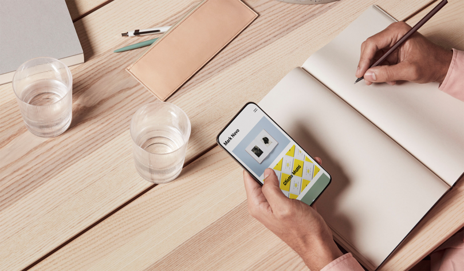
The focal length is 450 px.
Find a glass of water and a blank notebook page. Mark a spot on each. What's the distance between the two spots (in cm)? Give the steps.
Glass of water: pixel (160, 141), depth ≈ 62.0 cm
Blank notebook page: pixel (355, 167), depth ≈ 60.0 cm
Offset in the image plane ≈ 26.3 cm
Depth offset = 62.0 - 60.0 = 2.0 cm
Total distance = √(offset in the image plane² + depth offset²) = √(26.3² + 2.0²) = 26.4 cm
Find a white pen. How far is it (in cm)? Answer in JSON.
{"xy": [146, 31], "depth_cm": 67.9}
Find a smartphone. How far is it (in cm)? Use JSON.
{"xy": [272, 154], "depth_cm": 58.4}
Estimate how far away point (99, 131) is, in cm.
62.4
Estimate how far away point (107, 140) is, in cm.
62.0
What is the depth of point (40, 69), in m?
0.611
